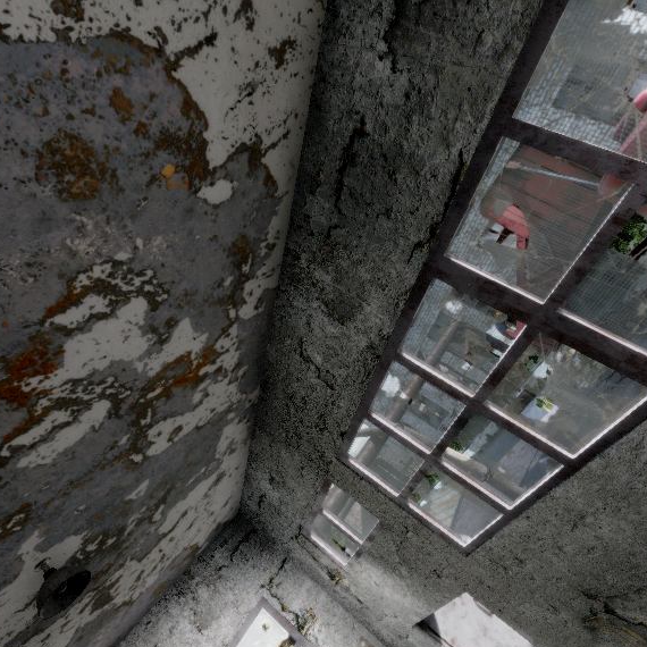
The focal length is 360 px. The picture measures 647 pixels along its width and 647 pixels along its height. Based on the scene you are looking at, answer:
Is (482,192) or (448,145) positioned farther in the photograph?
(482,192)

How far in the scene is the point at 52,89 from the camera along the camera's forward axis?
80.9 inches

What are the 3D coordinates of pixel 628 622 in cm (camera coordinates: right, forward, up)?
(376, 438, -369)

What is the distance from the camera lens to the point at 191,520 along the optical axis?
7332 millimetres

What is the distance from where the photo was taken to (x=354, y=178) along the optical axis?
154 inches

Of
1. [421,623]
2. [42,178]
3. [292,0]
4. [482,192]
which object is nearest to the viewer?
[42,178]

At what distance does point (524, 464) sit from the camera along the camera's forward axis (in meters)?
13.8

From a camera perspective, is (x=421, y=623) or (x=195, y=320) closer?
(x=195, y=320)

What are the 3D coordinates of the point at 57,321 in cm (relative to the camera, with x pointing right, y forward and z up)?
(-201, 279, 1)

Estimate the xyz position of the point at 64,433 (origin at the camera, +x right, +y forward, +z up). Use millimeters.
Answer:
(-2404, 3410, -1017)

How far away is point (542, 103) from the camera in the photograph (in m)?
20.8

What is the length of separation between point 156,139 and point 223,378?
3.46 metres

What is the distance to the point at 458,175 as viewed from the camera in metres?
3.33

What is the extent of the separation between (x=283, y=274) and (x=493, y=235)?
42.3 meters

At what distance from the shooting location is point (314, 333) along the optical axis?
5.28 m

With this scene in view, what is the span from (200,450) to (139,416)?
2.07 meters

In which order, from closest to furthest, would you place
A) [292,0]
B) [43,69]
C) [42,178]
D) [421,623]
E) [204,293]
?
1. [43,69]
2. [42,178]
3. [292,0]
4. [204,293]
5. [421,623]

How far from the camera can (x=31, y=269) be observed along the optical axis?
8.03 ft

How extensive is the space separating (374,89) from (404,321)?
2.44 metres

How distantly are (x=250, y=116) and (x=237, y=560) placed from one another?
9.94 metres

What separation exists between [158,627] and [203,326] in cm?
781

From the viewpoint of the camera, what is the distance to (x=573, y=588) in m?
4.63

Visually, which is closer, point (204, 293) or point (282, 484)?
point (204, 293)
